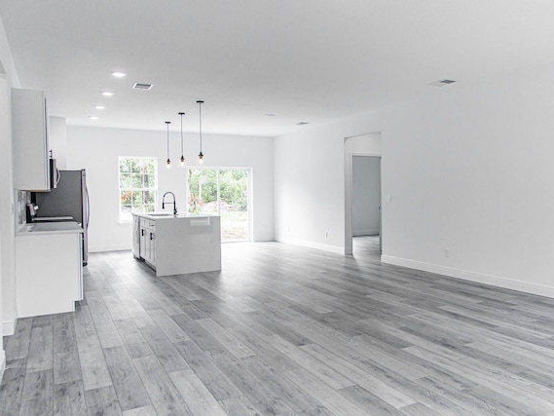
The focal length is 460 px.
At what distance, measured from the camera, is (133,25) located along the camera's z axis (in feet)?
12.4

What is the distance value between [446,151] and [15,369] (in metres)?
5.55

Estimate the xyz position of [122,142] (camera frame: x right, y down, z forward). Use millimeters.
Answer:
(-3272, -1379, 9702)

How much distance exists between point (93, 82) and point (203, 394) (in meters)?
4.35

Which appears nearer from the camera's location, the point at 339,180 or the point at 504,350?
the point at 504,350

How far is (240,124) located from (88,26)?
5376 mm

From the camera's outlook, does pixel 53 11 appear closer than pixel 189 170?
Yes

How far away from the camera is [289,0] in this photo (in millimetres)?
3251

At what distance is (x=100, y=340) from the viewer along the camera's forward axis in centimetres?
381

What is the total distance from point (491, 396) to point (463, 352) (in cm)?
72

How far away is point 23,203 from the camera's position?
19.4 ft

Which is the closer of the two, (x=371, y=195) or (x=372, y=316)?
(x=372, y=316)

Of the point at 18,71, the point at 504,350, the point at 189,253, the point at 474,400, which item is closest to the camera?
the point at 474,400

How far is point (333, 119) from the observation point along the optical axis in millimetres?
8609

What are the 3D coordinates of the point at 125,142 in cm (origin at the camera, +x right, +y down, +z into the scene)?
(-322, -138, 973)

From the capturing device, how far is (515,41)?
4161 millimetres

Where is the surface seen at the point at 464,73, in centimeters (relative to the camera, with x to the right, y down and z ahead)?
(220, -157, 530)

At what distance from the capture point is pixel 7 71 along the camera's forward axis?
3995mm

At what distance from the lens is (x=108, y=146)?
957cm

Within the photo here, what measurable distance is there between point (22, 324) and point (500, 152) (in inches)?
219

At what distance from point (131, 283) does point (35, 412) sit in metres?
3.63

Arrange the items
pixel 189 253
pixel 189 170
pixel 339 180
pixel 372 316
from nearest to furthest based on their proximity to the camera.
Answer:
pixel 372 316
pixel 189 253
pixel 339 180
pixel 189 170

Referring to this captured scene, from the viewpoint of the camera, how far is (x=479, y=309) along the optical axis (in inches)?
179
